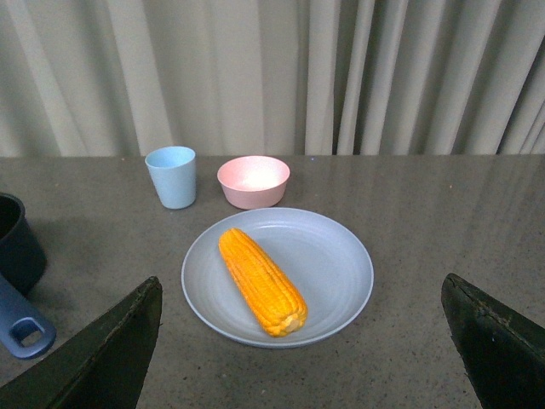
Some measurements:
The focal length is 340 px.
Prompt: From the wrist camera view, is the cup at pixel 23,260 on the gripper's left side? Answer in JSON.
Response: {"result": true}

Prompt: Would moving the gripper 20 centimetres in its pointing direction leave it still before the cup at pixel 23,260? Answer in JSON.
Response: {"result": true}

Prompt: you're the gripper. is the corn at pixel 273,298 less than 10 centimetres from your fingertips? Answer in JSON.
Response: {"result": false}

